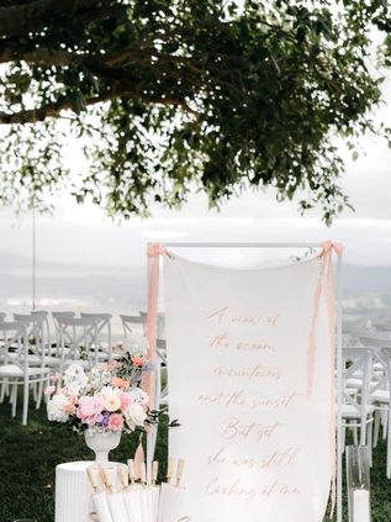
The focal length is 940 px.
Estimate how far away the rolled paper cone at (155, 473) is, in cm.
402.1
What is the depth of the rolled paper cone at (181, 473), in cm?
396.3
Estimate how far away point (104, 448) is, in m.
3.99
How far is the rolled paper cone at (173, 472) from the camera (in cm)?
403.9
